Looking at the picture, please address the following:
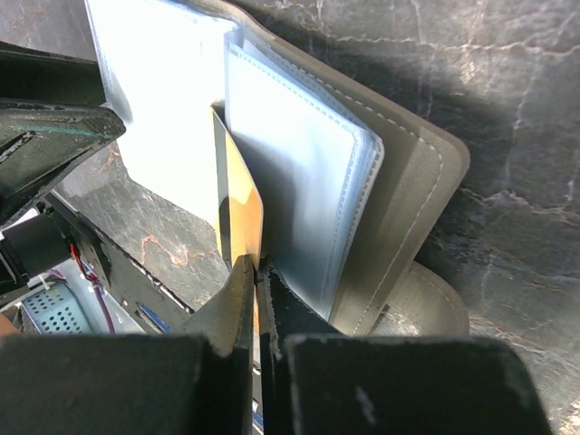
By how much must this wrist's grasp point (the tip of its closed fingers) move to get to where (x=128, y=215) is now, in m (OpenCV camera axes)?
(-0.109, -0.019, 0.137)

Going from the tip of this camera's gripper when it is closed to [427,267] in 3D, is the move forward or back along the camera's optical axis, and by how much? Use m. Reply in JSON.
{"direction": "back", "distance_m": 0.035}

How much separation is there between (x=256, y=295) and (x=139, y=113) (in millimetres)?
102

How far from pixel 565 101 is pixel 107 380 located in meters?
0.09

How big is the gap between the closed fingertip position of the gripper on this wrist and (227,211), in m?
0.02

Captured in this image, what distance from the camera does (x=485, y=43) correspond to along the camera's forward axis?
0.08 meters

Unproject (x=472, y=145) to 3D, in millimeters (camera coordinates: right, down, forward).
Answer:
(40, -16, 89)

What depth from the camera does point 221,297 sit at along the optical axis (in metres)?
0.10

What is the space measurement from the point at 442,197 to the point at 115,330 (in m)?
0.56

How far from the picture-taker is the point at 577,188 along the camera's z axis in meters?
0.08

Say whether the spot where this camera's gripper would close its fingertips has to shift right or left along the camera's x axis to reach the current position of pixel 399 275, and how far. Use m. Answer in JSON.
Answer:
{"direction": "right", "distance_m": 0.043}

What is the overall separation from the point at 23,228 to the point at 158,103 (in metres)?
0.36

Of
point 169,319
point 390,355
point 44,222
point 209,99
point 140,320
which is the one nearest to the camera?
point 390,355

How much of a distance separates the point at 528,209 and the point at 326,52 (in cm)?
6.1

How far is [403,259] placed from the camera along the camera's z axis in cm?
10.8

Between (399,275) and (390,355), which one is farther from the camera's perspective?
(399,275)

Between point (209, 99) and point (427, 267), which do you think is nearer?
point (427, 267)

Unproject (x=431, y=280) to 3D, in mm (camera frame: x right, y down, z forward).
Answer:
(38, 17, 109)

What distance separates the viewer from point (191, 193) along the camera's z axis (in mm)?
174

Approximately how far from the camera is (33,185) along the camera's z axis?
171 millimetres

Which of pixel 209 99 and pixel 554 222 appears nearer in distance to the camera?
pixel 554 222

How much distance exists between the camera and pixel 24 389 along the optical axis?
0.03m

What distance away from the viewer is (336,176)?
99 mm

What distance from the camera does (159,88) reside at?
14.9 cm

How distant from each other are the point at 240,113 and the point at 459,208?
68mm

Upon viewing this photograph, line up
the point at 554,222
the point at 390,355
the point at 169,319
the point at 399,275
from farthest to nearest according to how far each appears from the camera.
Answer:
the point at 169,319
the point at 399,275
the point at 554,222
the point at 390,355

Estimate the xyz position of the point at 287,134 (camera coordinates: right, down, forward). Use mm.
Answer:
(-1, -23, 108)
